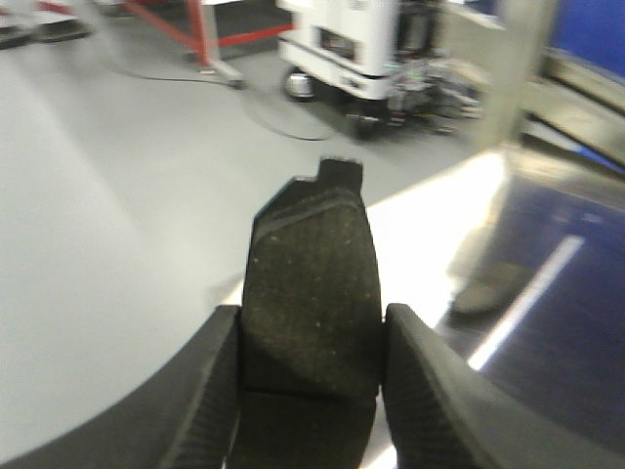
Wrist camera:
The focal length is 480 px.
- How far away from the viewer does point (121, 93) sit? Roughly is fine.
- 281 cm.
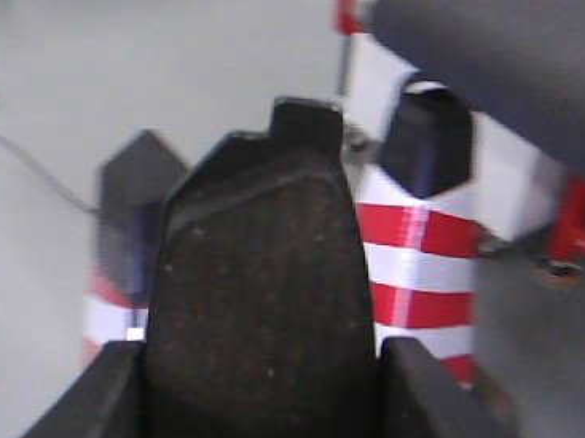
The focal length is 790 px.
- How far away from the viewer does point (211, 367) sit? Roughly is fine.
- 12 cm.
